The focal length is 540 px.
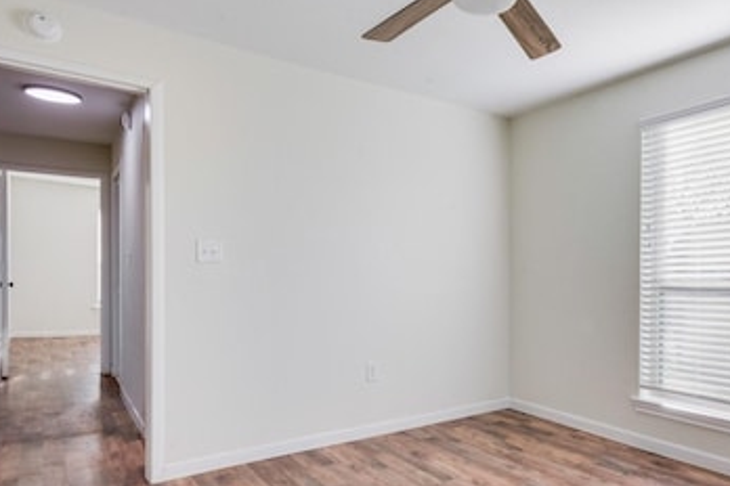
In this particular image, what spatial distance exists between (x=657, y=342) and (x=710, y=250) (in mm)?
672

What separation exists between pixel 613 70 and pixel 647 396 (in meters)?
2.08

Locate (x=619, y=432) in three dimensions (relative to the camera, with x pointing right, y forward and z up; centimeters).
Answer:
(169, 322, -126)

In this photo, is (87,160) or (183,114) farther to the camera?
(87,160)

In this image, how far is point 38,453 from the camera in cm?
367

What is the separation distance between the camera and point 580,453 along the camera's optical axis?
3060mm

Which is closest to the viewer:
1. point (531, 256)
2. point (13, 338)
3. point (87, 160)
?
point (531, 256)

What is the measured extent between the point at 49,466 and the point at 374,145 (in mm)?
2709

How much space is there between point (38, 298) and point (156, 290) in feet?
25.7

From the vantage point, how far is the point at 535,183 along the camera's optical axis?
4056 millimetres

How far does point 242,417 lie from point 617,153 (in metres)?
2.88

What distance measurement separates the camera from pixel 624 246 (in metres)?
3.28

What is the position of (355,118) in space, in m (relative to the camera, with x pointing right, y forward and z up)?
(-0.02, 3.74, 0.83)

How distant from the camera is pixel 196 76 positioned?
10.8 feet

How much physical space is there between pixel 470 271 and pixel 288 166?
160 centimetres

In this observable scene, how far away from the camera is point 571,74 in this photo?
3.30 metres

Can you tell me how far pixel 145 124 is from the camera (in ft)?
11.5

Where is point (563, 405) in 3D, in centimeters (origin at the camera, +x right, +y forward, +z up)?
(148, 370, -121)

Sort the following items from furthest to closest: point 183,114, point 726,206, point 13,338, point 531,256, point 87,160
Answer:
point 13,338 → point 87,160 → point 531,256 → point 183,114 → point 726,206

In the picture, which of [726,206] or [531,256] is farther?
[531,256]

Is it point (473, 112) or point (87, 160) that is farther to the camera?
point (87, 160)

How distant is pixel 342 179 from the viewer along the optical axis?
3688mm

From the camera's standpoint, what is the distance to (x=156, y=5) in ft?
9.66
